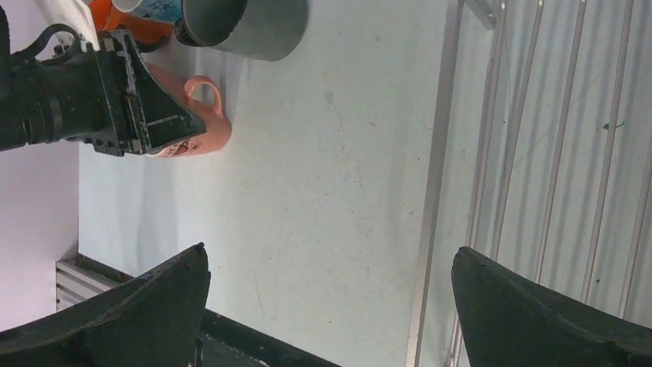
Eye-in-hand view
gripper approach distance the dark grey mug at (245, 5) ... 0.27m
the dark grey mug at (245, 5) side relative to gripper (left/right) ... Left
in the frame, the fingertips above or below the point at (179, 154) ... Below
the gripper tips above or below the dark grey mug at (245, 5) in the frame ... Below
